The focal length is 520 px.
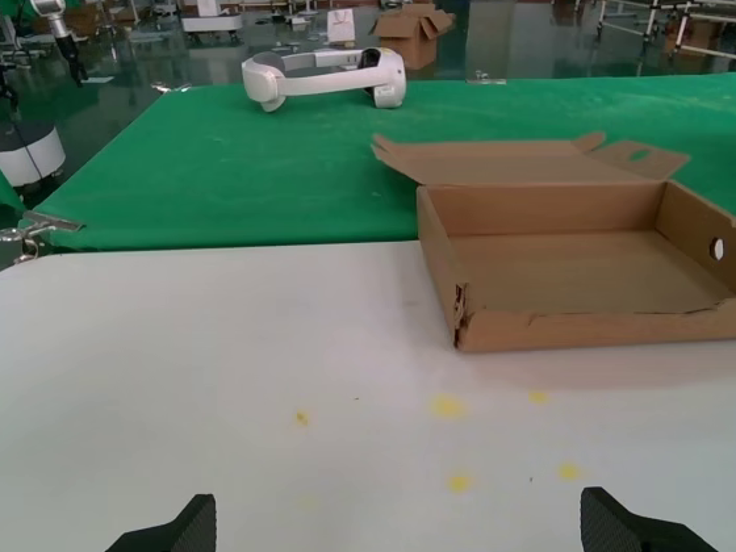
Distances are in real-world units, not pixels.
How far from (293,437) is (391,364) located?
0.094 meters

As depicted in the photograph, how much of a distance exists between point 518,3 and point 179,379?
22.824 ft

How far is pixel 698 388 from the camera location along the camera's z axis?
359 mm

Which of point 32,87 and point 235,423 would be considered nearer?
point 235,423

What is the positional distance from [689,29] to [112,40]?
16.977 ft

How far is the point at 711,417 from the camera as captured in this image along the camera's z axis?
33.8 centimetres

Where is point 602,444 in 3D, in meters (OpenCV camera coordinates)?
(0.147, 0.106, 0.322)

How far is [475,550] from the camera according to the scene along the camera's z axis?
0.879 feet

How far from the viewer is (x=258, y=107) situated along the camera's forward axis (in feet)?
3.115

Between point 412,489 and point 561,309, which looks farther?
point 561,309

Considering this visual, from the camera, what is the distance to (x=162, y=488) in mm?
302

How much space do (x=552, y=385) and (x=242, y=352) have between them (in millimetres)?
233

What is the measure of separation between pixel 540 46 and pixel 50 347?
15.649 ft

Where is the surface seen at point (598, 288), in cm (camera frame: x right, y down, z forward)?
(20.6, 1.1, 46.3)

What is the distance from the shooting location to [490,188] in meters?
0.515

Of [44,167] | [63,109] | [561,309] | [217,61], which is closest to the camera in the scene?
[561,309]

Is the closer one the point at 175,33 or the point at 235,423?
the point at 235,423

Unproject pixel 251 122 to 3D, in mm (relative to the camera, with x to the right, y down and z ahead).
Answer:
(-199, -261, 879)

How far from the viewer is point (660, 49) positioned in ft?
13.977

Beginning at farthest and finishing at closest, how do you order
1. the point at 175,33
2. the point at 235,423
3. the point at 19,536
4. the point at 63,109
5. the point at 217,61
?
1. the point at 175,33
2. the point at 217,61
3. the point at 63,109
4. the point at 235,423
5. the point at 19,536

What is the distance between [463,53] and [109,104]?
8.976 ft

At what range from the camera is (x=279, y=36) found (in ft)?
17.203

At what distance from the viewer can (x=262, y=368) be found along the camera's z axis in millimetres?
389
